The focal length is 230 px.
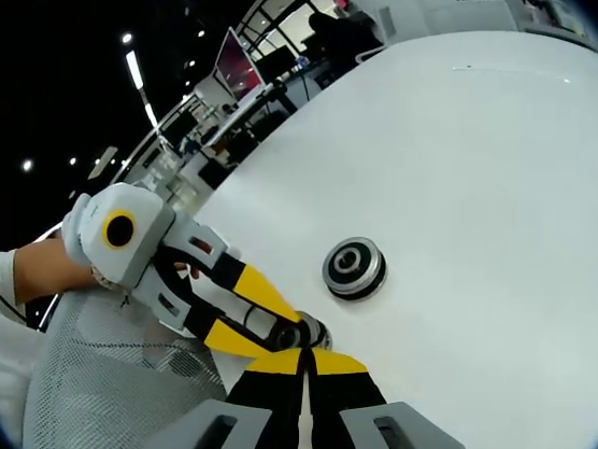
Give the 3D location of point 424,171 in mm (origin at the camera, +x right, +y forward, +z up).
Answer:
(113, 180, 49)

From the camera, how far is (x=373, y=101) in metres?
0.350

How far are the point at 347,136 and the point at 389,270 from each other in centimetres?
23.3

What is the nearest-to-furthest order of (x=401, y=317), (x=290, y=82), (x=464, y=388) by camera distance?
(x=464, y=388)
(x=401, y=317)
(x=290, y=82)

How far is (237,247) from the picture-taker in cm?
29.2

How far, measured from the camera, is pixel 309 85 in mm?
1747

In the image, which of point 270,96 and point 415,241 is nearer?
point 415,241

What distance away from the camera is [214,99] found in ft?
13.752

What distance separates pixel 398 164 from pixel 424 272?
0.124 metres

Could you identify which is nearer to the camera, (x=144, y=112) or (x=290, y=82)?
(x=290, y=82)

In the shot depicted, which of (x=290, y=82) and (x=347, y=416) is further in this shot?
(x=290, y=82)

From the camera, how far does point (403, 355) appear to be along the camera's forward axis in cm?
10.2

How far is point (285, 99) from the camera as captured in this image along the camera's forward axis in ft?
2.340

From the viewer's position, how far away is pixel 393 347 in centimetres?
10.9

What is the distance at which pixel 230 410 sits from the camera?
0.046 meters

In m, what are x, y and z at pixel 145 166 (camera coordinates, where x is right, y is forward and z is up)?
(-3.409, 4.111, 1.326)

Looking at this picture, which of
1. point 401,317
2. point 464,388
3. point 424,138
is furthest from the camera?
point 424,138

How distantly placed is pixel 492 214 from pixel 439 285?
0.216 feet

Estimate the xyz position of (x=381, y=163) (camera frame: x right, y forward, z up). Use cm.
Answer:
(8.7, 22.4, 6.6)

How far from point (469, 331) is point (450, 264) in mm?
45

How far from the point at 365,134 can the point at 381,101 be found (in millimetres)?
112

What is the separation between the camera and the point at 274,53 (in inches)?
81.44

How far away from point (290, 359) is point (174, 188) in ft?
16.602
